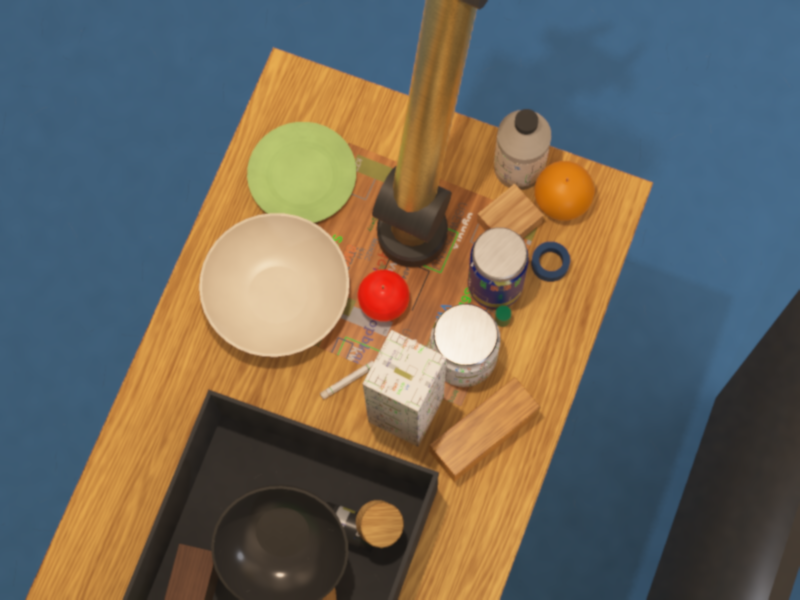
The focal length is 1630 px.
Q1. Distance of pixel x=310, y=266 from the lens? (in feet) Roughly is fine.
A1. 7

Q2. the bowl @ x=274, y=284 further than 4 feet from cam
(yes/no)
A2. yes

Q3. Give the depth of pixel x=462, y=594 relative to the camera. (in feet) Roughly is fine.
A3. 7

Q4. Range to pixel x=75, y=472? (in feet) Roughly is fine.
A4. 10

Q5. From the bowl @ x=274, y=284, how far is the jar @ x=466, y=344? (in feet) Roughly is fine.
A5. 1

